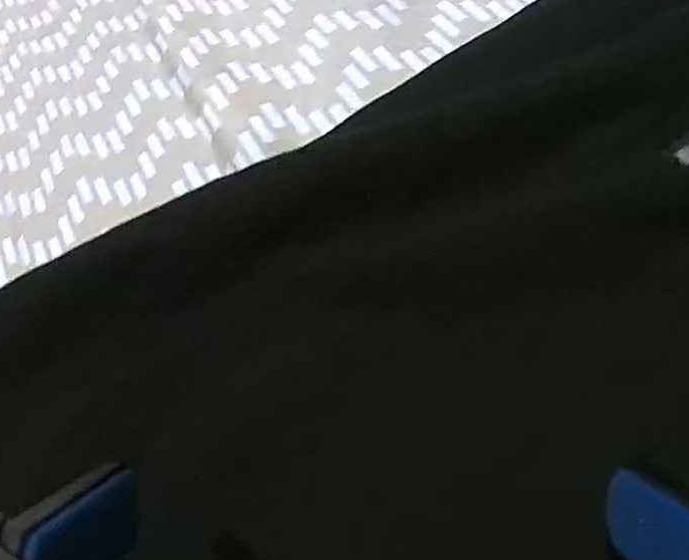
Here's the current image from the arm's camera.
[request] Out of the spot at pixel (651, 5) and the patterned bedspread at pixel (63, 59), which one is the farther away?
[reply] Probably the patterned bedspread at pixel (63, 59).
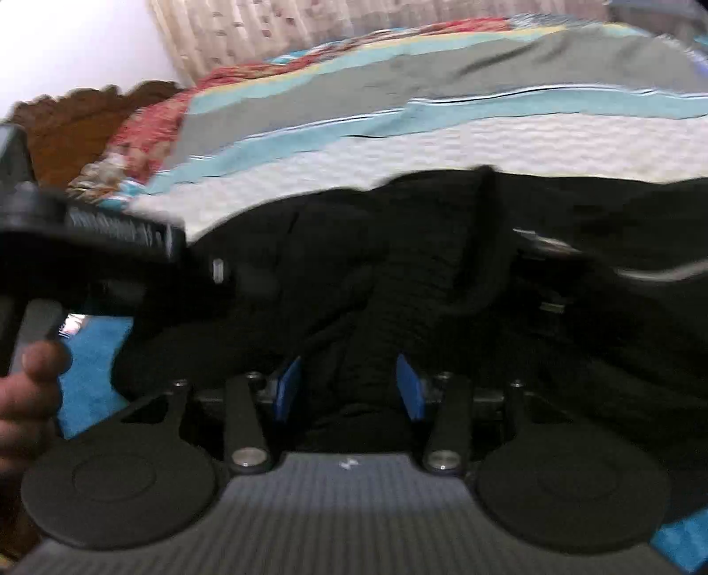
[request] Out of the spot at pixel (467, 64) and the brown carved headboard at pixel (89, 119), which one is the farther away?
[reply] Probably the brown carved headboard at pixel (89, 119).
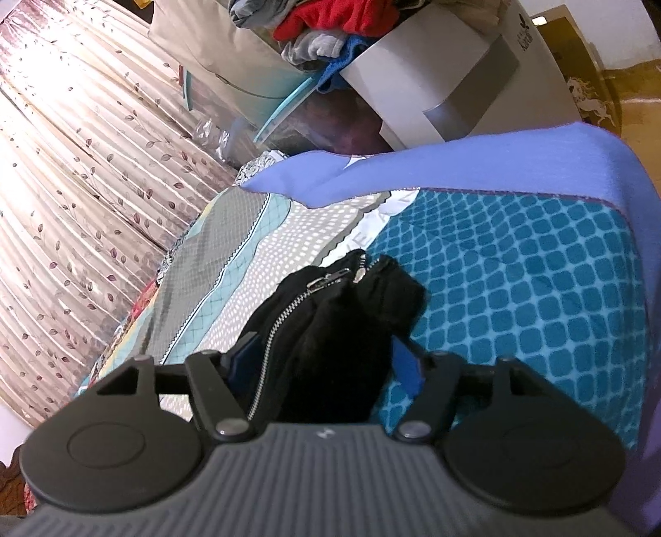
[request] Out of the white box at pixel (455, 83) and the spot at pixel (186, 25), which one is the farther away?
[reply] Probably the spot at pixel (186, 25).
